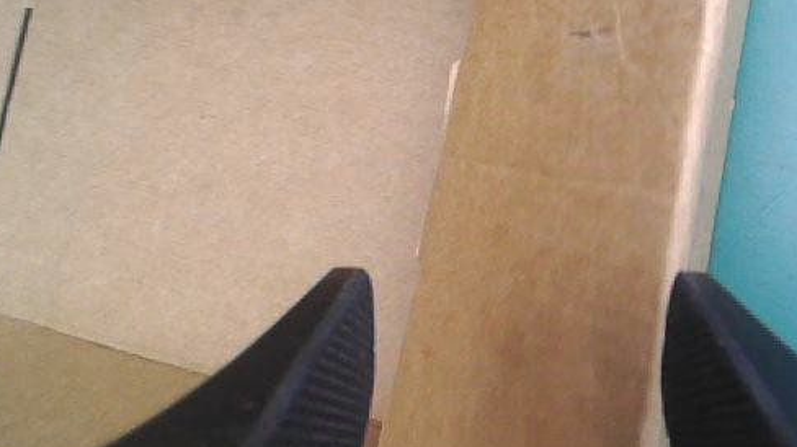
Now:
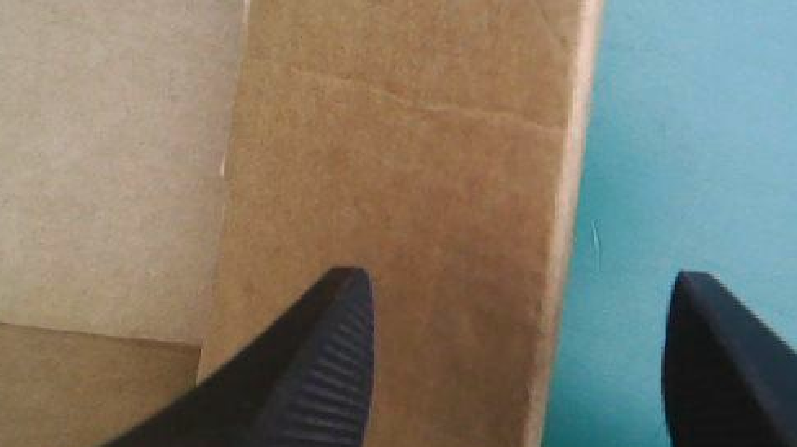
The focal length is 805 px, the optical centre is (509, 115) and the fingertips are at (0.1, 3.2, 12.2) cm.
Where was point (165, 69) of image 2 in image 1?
[383, 174]
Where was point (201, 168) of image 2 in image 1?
[403, 260]
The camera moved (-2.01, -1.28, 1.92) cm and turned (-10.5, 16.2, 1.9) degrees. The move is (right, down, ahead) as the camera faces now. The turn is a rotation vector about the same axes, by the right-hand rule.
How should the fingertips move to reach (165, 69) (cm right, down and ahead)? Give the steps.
In image 1: (383, 174)
Lens distortion: small
Corrected for the turn = (383, 174) rotated by (10.5, -16.2, -1.9) degrees = (130, 32)
Disparity in y = 32 - 69 = -37 px
Pixels from centre = 32 - 115 = -83 px
Depth = (focal length × move down - pixels from centre × move ahead) / disparity = (805 × (-1.28) - (-83) × 1.92) / (-37) = (-1030.4 - (-159.36)) / (-37) = -871.04 / (-37) = 23.5 cm
Right of the camera = (x - centre x) × depth / focal length = (165 - 509) × 23.5 / 805 = -10.0 cm
Down from the camera = (y - centre y) × depth / focal length = (69 - 115) × 23.5 / 805 = -1.3 cm
From the fingertips = (right, down, depth) - fingertips = (-10.0, -1.3, 23.5) - (0.1, 3.2, 12.2) = (-10.1, -4.5, 11.3) cm
Between the fingers? no
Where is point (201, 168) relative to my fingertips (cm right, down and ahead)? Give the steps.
In image 1: (403, 260)
Lens distortion: small
Corrected for the turn = (403, 260) rotated by (10.5, -16.2, -1.9) degrees = (162, 123)
Disparity in y = 123 - 168 = -45 px
Pixels from centre = 123 - 115 = 8 px
Depth = (focal length × move down - pixels from centre × move ahead) / disparity = (805 × (-1.28) - 8 × 1.92) / (-45) = (-1030.4 - 15.36) / (-45) = -1045.76 / (-45) = 23.2 cm
Right of the camera = (x - centre x) × depth / focal length = (201 - 509) × 23.2 / 805 = -8.9 cm
Down from the camera = (y - centre y) × depth / focal length = (168 - 115) × 23.2 / 805 = 1.5 cm
From the fingertips = (right, down, depth) - fingertips = (-8.9, 1.5, 23.2) - (0.1, 3.2, 12.2) = (-9.0, -1.7, 11.0) cm
Between the fingers? no
